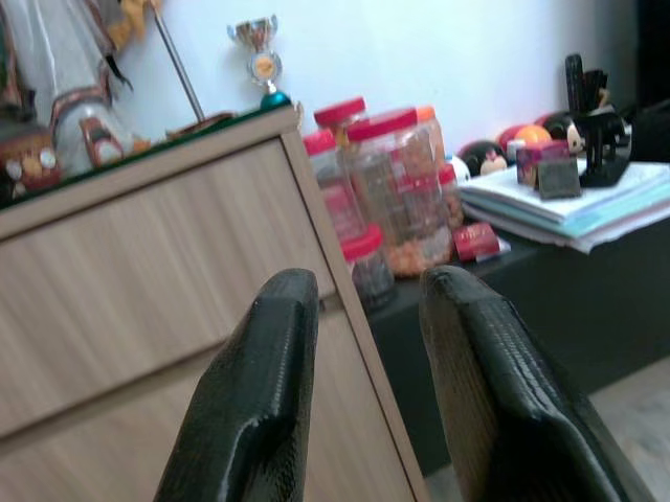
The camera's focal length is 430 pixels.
pixel (340, 63) vs pixel (258, 273) depth delta - 50.2 centimeters
pixel (123, 78) depth from viewpoint - 79.2 centimeters
pixel (409, 81) ↔ pixel (258, 273) distance - 71.3 centimeters
which farther pixel (69, 89) vs pixel (421, 62) - pixel (421, 62)
farther item, pixel (409, 81) vs pixel (157, 316) - pixel (409, 81)
pixel (157, 316) / pixel (340, 63) distance - 70.4 centimeters
